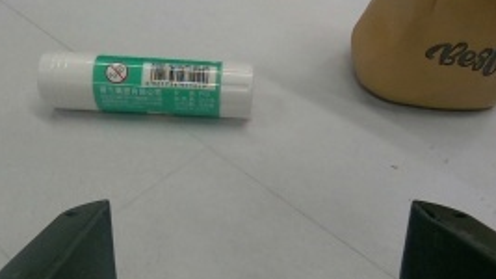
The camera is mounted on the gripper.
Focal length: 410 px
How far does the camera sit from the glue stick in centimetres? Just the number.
18
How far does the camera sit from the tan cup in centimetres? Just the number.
17
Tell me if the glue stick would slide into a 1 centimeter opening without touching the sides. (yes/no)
No.
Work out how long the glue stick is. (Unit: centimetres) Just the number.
9
